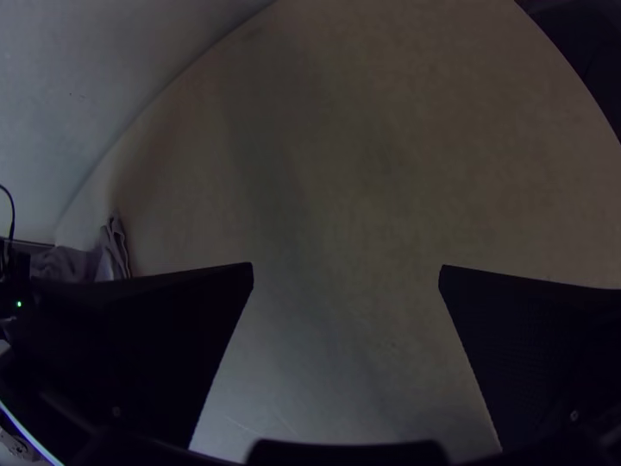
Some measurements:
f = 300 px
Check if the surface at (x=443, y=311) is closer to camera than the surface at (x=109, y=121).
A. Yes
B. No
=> A.
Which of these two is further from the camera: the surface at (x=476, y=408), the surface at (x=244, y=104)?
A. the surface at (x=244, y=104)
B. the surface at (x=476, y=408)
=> A.
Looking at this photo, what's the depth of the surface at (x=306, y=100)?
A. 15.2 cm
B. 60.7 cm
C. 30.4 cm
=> C.
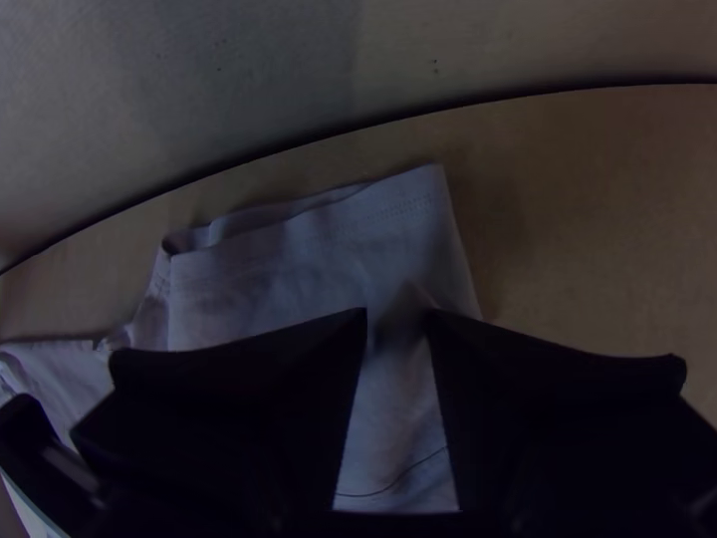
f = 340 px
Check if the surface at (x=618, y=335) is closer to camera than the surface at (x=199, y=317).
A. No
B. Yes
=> B.
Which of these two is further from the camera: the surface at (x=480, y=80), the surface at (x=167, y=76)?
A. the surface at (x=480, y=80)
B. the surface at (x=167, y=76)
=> A.
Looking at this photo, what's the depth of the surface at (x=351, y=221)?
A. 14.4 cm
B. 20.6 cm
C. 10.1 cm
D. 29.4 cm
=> A.
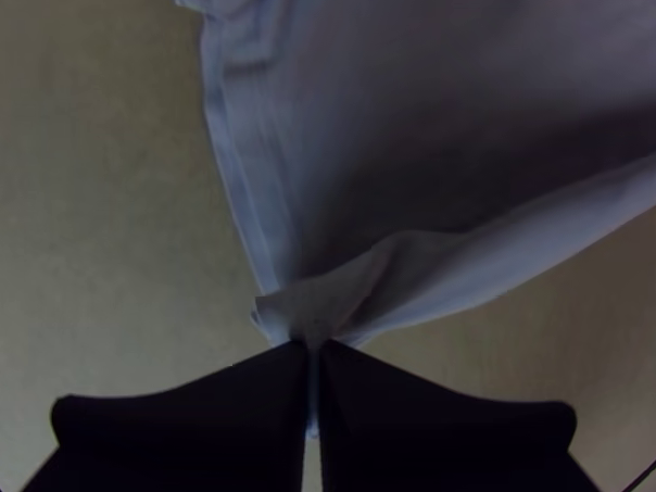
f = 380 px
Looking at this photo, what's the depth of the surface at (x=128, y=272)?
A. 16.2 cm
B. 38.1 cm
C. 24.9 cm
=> A.
